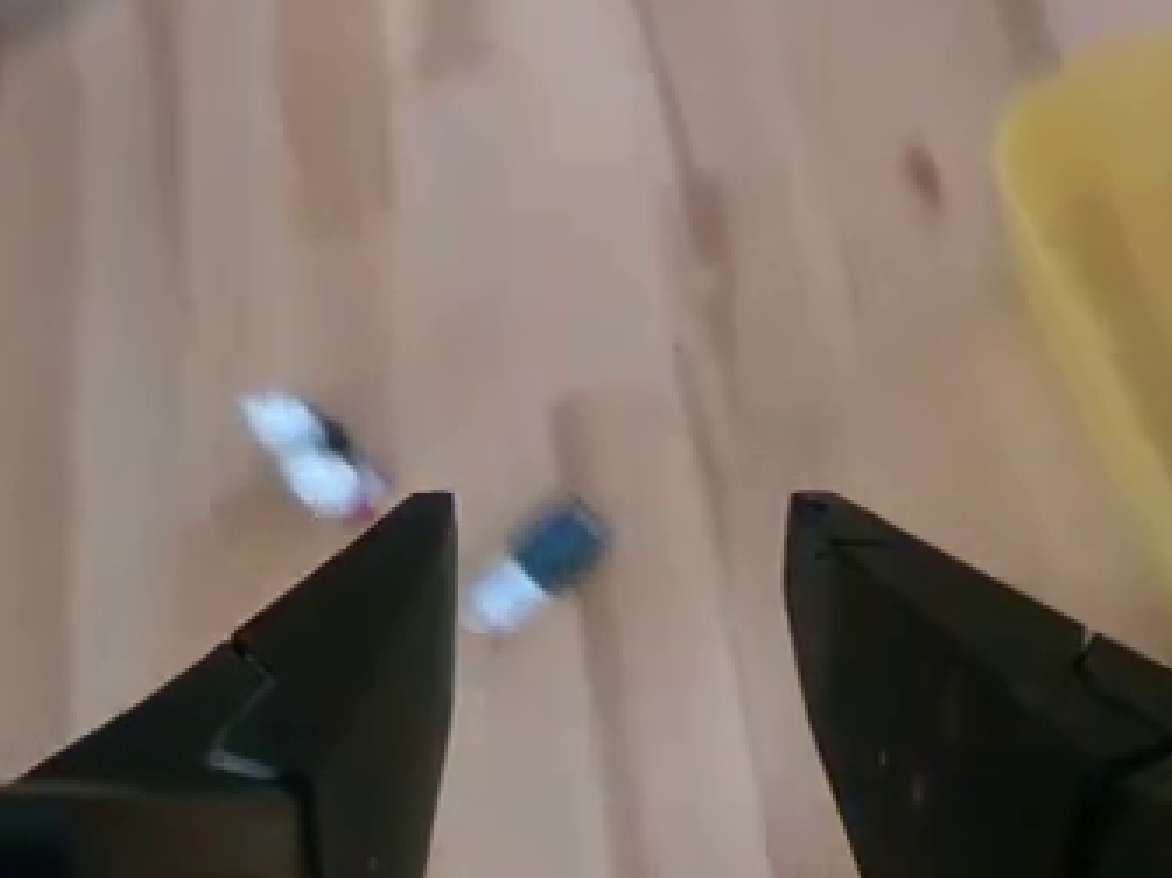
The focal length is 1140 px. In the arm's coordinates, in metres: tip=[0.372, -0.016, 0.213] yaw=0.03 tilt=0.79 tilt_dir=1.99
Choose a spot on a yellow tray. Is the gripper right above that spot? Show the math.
Yellow tray: at (1166, 141)
Where the gripper would land: (866, 706)
Offset right in the picture ≈ 0.094 m
Offset up in the picture ≈ 0.143 m
Picture right, in the arm's axes = (cos(yaw), sin(yaw)) = (cos(0.03), sin(0.03)) = (1.000, 0.030)
Picture up, in the arm's axes = (-sin(yaw), cos(yaw)) = (-0.030, 1.000)
Move = offset right × picture right + offset up × picture up = 0.094 × (1.000, 0.030) + 0.143 × (-0.030, 1.000) = (0.090, 0.146) m
New position = tip + move = (0.372, -0.016) + (0.090, 0.146) = (0.462, 0.130) m
Length of the move = √(0.090² + 0.146²) = 0.172 m
Lined up (within 0.02 m)? 0.172 ≥ 0.02, so no
